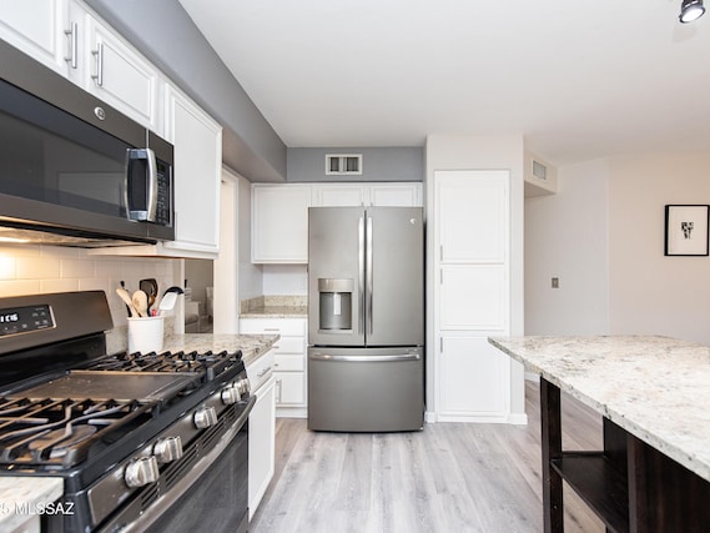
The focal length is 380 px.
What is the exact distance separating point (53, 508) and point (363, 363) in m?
2.31

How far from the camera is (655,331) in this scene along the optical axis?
141 inches

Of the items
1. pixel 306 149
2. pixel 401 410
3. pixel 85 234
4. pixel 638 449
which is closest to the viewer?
pixel 638 449

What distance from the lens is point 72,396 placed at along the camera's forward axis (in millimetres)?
1127

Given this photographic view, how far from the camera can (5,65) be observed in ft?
2.75

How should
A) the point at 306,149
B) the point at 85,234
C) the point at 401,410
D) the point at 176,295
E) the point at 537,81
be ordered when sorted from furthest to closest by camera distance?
the point at 306,149 > the point at 401,410 > the point at 537,81 > the point at 176,295 > the point at 85,234

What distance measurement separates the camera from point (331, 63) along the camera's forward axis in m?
2.09

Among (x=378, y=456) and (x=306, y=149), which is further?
(x=306, y=149)

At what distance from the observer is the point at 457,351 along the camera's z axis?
3137 millimetres

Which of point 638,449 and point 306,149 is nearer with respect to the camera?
point 638,449

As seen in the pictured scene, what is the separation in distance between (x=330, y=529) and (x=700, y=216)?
169 inches

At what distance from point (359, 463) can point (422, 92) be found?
2447mm

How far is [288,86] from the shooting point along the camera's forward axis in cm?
238

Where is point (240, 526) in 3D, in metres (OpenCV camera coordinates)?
(-0.46, 1.04, 1.53)

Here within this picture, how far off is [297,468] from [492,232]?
230 cm

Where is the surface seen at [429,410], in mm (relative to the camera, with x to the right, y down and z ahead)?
(628, 1195, 3143)

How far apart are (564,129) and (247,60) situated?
2.47m

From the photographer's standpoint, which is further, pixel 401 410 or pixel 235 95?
pixel 401 410

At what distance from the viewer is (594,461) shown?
5.05ft

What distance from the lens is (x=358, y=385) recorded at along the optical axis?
9.57ft

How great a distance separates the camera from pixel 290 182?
3585mm

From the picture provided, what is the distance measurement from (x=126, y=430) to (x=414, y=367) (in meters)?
2.30

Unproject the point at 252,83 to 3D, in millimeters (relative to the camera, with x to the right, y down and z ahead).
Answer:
(-624, -1125, 2339)
